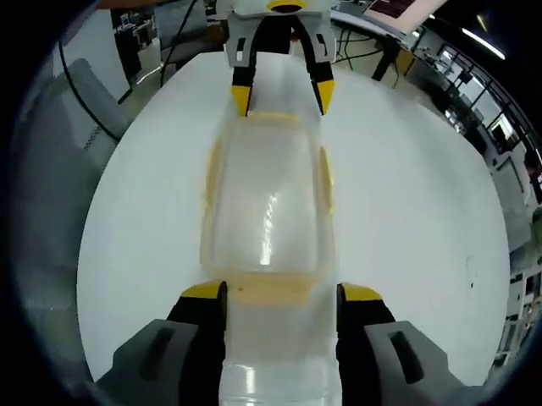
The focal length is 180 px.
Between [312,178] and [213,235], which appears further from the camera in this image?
[312,178]

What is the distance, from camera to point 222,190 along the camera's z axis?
16.1 cm

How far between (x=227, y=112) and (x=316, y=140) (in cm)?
11.9

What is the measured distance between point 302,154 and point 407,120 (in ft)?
0.960

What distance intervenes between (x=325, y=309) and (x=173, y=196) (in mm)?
173

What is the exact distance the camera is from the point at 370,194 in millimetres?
181

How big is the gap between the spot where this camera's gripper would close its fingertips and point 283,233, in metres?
0.040

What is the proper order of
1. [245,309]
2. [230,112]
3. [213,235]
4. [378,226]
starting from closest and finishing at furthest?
[245,309] < [213,235] < [378,226] < [230,112]

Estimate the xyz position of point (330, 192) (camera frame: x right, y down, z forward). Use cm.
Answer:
(5.2, -1.3, 17.3)

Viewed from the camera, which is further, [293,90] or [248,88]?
[293,90]

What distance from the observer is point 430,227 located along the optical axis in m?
0.177

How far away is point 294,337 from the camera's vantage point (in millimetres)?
118

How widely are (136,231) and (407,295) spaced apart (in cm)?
28.8

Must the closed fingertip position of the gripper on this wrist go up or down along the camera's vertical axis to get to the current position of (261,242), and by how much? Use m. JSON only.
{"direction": "up", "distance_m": 0.025}

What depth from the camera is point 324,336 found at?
4.71 inches

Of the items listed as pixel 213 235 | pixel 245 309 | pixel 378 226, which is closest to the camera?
pixel 245 309

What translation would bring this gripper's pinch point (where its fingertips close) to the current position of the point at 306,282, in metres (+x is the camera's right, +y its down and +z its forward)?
(0.012, 0.008, 0.010)

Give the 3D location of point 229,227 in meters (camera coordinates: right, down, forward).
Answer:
(-0.042, 0.018, 0.148)

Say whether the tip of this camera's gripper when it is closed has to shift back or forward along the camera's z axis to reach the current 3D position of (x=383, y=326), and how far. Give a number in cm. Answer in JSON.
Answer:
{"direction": "back", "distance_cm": 7.3}

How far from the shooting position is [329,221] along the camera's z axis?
6.37 inches

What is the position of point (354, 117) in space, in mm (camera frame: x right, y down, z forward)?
(117, -135, 235)

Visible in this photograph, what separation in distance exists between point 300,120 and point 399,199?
16.0 centimetres

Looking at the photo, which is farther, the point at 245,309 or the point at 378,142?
the point at 378,142

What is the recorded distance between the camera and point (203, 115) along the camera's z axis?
199 millimetres

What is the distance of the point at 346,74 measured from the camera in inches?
12.41

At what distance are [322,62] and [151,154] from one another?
219 millimetres

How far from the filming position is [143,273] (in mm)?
120
